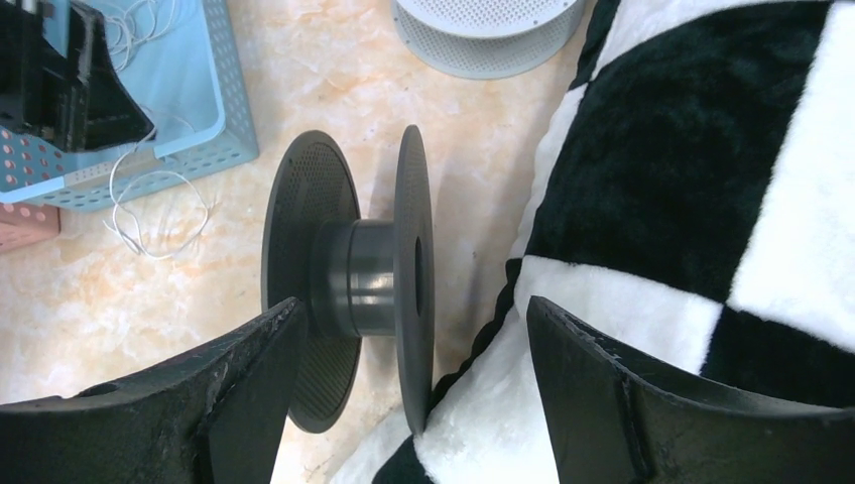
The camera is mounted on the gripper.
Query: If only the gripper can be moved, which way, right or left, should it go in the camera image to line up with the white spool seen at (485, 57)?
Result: right
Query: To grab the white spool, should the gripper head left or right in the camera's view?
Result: right
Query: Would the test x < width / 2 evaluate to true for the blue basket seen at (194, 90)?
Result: yes
